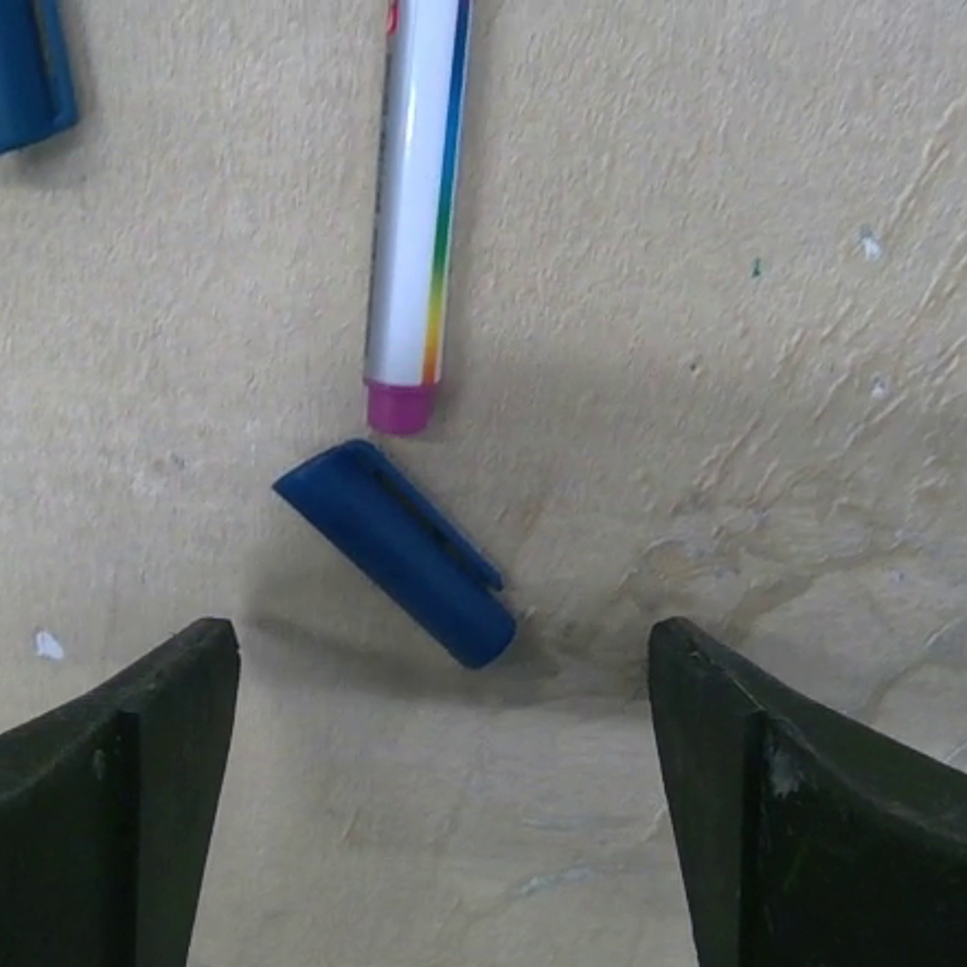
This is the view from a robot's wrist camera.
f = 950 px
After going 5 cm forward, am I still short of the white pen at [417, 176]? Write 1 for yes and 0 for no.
0
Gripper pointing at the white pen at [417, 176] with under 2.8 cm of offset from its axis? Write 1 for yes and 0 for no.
0
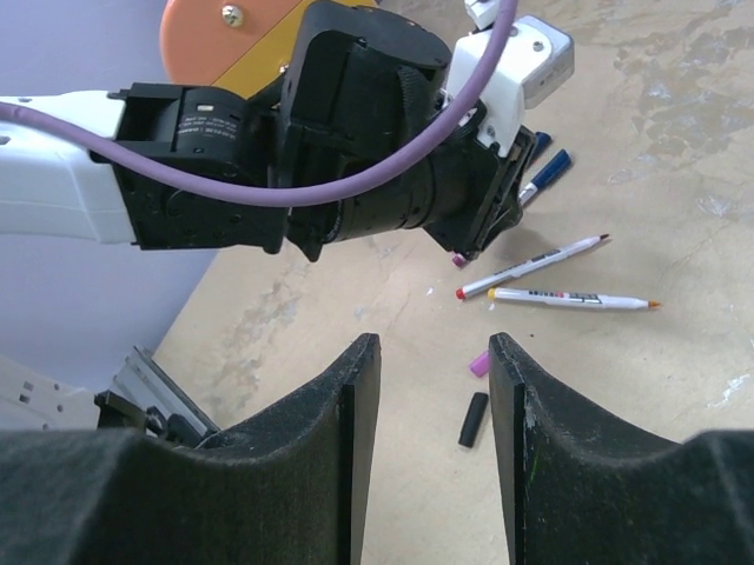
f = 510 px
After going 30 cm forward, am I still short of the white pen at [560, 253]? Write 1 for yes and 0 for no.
0
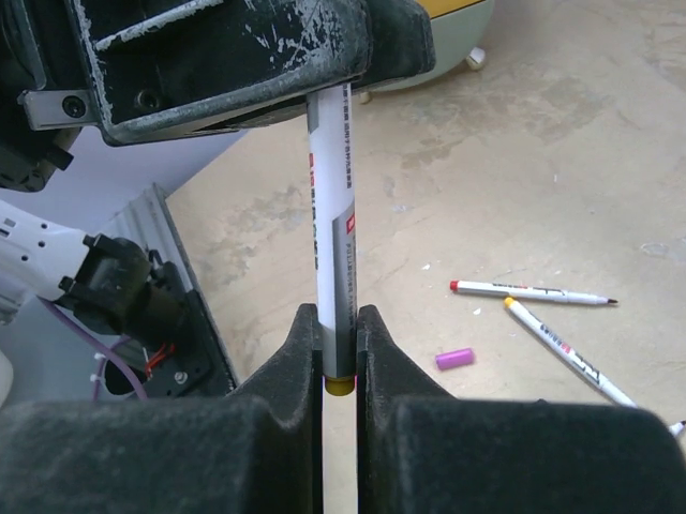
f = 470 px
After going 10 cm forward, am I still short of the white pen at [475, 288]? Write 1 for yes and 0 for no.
1
